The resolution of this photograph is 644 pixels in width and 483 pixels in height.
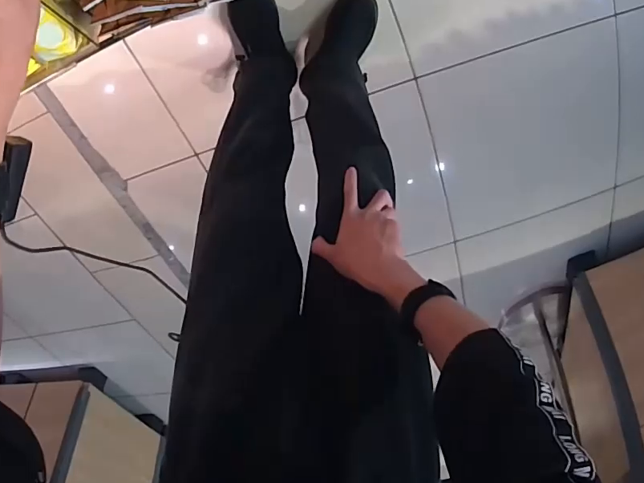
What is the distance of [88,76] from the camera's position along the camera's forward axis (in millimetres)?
1091

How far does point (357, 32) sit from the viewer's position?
1.01 metres

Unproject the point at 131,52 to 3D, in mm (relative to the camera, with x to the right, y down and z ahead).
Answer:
(-455, -464, 1074)

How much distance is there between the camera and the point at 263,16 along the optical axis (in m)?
1.02

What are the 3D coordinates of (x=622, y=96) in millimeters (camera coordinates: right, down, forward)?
(904, -374, 1192)

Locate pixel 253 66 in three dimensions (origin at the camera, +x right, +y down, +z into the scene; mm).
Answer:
(-135, -364, 971)

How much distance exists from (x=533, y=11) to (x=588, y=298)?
1.00 m

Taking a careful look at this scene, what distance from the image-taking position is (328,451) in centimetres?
47.7

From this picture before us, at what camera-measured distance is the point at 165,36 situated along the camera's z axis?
2.86m

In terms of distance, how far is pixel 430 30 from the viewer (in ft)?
3.47

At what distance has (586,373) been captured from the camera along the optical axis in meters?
1.52

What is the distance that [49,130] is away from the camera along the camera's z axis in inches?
47.73

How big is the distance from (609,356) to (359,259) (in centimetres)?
120.9

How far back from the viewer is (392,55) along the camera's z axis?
1.10 m
